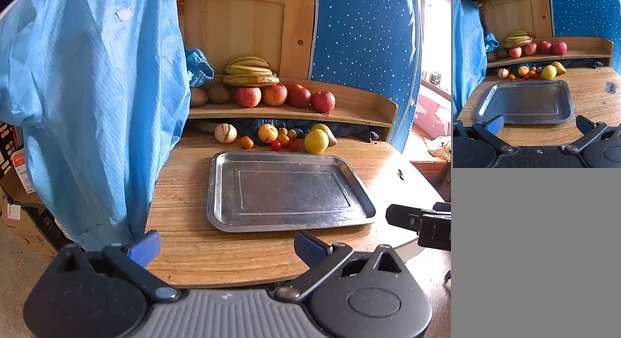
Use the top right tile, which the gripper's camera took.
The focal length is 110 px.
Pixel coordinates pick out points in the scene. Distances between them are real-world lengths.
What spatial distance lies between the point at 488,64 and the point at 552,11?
41.4cm

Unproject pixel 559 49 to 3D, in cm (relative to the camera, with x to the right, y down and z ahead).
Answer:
(10.0, -15.6, 48.0)

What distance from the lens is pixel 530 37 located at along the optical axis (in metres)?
0.545

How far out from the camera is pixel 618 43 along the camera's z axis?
1.588 feet

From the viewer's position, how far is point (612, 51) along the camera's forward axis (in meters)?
0.458

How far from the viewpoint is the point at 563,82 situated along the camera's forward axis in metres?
0.408

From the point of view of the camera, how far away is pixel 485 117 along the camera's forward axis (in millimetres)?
319

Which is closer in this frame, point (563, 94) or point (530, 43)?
point (563, 94)

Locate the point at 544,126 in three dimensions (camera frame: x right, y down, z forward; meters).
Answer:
(0.020, 0.111, 0.278)

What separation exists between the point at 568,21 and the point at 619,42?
1.060ft

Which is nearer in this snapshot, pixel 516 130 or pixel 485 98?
pixel 516 130

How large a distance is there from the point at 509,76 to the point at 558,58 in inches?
9.06

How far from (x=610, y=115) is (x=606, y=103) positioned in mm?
51

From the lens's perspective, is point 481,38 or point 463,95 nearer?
point 463,95

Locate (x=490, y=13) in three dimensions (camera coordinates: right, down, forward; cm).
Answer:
(-24.7, -37.3, 47.0)

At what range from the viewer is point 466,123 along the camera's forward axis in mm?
297

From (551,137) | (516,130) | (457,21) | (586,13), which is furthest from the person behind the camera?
(586,13)

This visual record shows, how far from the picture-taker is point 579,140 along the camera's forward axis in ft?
0.199

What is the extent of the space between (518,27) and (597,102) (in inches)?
19.80

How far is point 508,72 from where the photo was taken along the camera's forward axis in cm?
49.8

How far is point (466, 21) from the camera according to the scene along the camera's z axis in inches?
14.73

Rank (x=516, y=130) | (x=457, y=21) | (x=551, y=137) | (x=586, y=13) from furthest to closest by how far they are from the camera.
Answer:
(x=586, y=13)
(x=457, y=21)
(x=516, y=130)
(x=551, y=137)

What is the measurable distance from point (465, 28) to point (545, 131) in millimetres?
519
